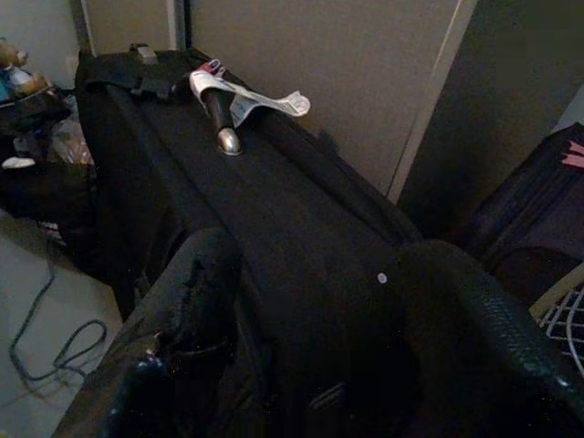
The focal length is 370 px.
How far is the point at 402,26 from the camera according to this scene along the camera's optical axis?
17.43 inches

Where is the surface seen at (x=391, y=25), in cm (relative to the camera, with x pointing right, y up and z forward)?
(12.3, 23.3, 45.4)

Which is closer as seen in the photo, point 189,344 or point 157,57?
point 189,344

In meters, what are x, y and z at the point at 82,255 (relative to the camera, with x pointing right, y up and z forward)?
(-0.539, -0.103, 0.960)

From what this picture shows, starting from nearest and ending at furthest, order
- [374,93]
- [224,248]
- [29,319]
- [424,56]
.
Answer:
[224,248], [424,56], [374,93], [29,319]

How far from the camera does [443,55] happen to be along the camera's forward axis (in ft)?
1.37

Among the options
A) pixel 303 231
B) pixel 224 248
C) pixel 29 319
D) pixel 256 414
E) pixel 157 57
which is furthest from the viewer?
pixel 29 319

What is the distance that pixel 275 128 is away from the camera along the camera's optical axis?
450 mm

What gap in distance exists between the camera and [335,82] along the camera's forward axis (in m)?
0.56

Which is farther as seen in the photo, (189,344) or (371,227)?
(371,227)

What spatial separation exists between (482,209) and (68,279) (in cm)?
99.9

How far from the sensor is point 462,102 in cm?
47.1

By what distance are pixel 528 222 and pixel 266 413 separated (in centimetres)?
29.9

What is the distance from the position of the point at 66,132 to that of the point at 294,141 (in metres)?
0.77

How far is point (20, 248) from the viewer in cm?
104.7

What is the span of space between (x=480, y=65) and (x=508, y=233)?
0.718 ft

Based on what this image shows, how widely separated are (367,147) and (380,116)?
5.2 centimetres

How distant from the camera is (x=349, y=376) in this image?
260mm

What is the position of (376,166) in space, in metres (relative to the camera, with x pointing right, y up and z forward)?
(0.125, 0.071, 0.542)

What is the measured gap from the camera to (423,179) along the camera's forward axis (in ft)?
1.76

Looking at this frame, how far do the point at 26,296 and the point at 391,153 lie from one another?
37.39 inches

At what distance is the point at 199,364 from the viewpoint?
66 mm

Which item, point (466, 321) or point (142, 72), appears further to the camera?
point (142, 72)
